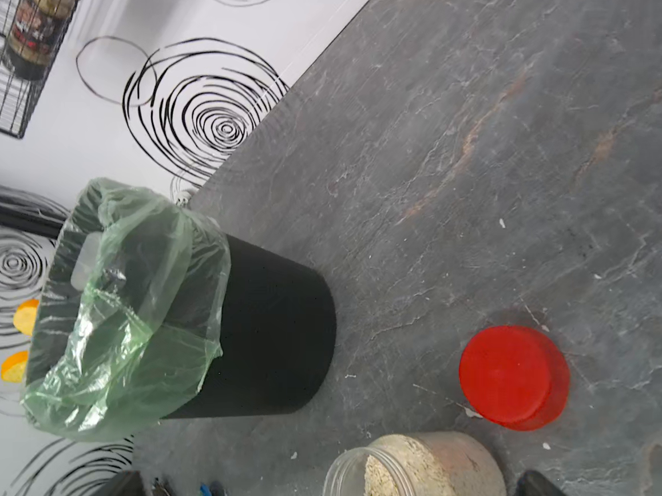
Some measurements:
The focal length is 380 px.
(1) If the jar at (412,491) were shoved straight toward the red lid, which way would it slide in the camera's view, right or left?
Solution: right
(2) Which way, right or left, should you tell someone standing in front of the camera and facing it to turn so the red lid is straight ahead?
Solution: left
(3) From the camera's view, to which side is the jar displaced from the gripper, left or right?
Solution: right
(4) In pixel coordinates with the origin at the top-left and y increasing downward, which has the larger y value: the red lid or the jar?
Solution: the jar
